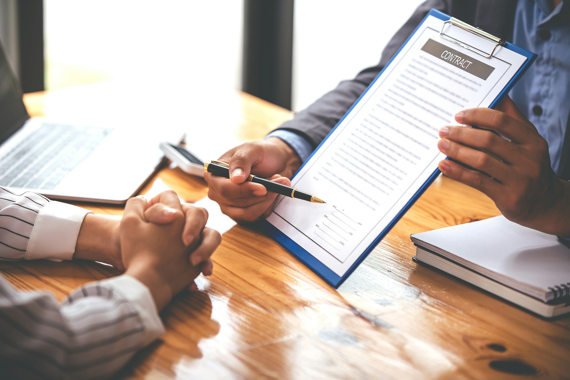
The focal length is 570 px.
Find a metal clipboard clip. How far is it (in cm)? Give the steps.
Pixel: (473, 31)
Edge pixels: (441, 25), (501, 45)
Size in pixels = √((501 - 441)² + (45 - 25)²) = 63 px
Physical size ≈ 6.5 cm
Distance from the camera = focal length × physical size / size in pixels = 570 × 6.5 / 63 = 58.8 cm
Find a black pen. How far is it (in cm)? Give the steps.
Pixel: (266, 183)
Edge pixels: (204, 164), (325, 202)
Size in pixels = √((325 - 204)² + (202 - 164)²) = 127 px
Physical size ≈ 13.9 cm
Distance from the camera = focal length × physical size / size in pixels = 570 × 13.9 / 127 = 62.4 cm
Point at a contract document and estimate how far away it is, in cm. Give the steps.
Pixel: (390, 144)
Edge pixels: (296, 255), (481, 37)
Size in pixels = √((481 - 296)² + (255 - 37)²) = 286 px
Physical size ≈ 29.6 cm
Distance from the camera = focal length × physical size / size in pixels = 570 × 29.6 / 286 = 59.0 cm
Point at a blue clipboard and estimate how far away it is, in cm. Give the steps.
Pixel: (430, 180)
Edge pixels: (305, 264), (501, 43)
Size in pixels = √((501 - 305)² + (264 - 43)²) = 295 px
Physical size ≈ 28.9 cm
Distance from the camera = focal length × physical size / size in pixels = 570 × 28.9 / 295 = 55.8 cm
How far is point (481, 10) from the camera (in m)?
0.82
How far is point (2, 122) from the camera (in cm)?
84.1
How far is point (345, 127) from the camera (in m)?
0.63
